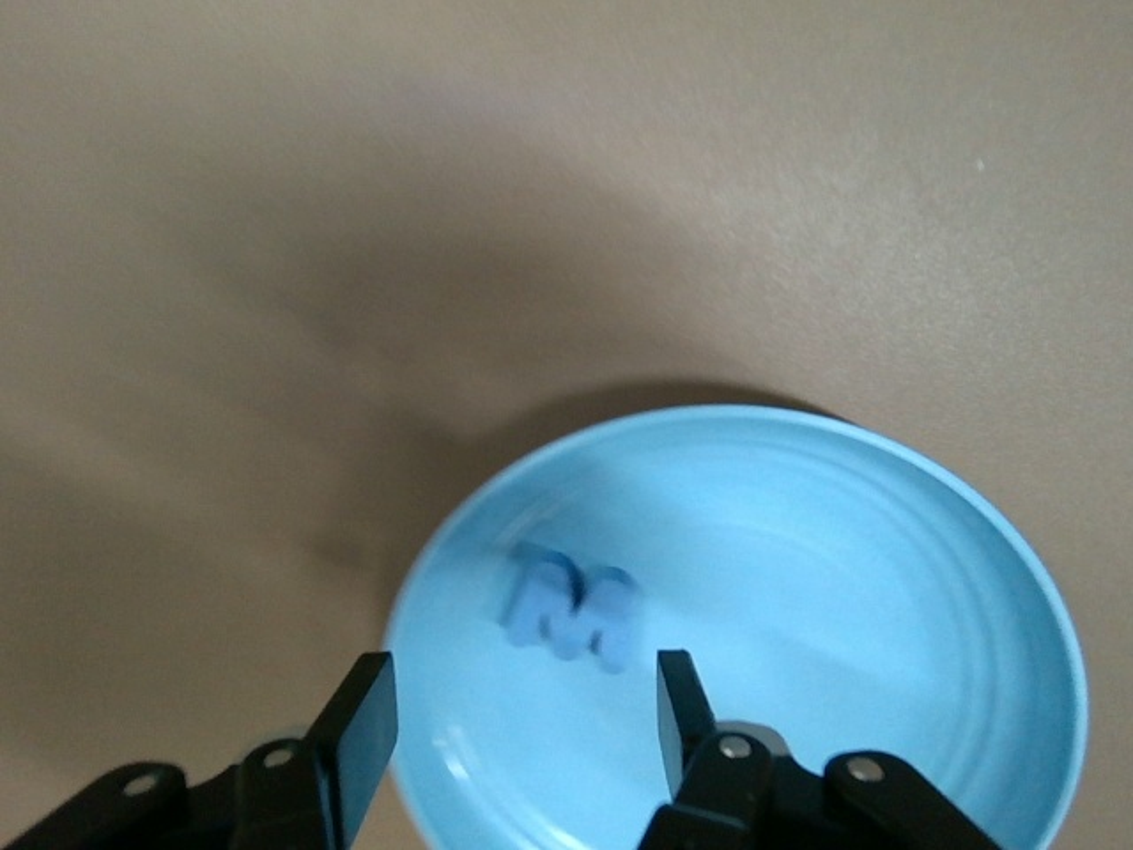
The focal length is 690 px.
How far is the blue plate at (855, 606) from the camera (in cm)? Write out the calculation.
True span: about 18.2 cm
Edges: (390, 627), (1071, 627)
Span in the image = 1071 - 390 = 681 px
Depth = focal length * true span / span in the image = 690 * 18.2 / 681 = 18.4 cm
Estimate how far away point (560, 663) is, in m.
0.22
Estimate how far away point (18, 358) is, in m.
0.21
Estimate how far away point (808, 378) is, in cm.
18.9
